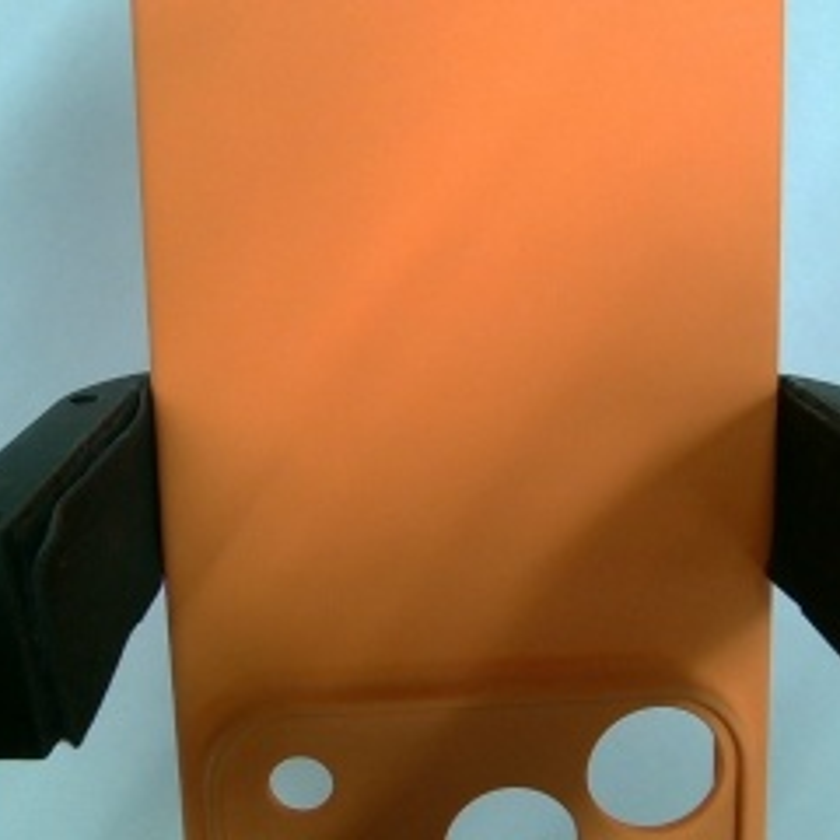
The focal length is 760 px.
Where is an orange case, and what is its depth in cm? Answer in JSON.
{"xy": [460, 183], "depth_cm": 8.3}
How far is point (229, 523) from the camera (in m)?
0.085
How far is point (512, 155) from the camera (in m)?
0.082
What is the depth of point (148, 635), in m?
0.157
